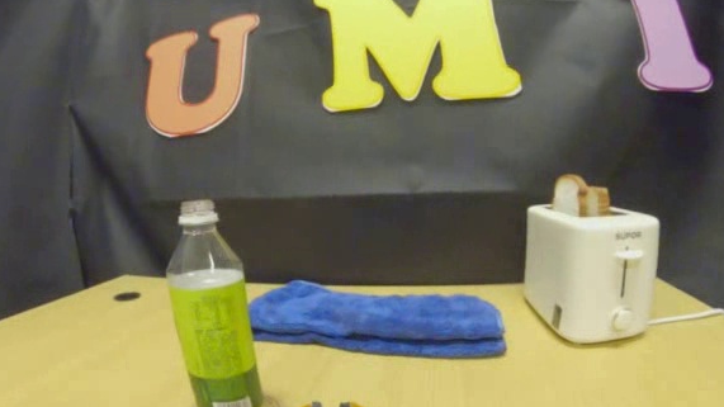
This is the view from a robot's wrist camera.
Prompt: the depth at point <19, 391>? Answer in m. A rough figure will do. Return JSON.
Response: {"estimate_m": 0.28}

Prompt: From the camera, how far is point <401, 252>? Answer in m. A rough figure will do. Return JSON.
Response: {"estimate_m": 0.71}

Prompt: Give me the direct distance from point <384, 128> to point <657, 64>. Answer in m. A rough figure will do. Return JSON.
Response: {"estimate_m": 0.52}

Prompt: What's the camera depth reading for point <334, 53>? Answer in m. A rough figure will do. Return JSON.
Response: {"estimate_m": 0.75}

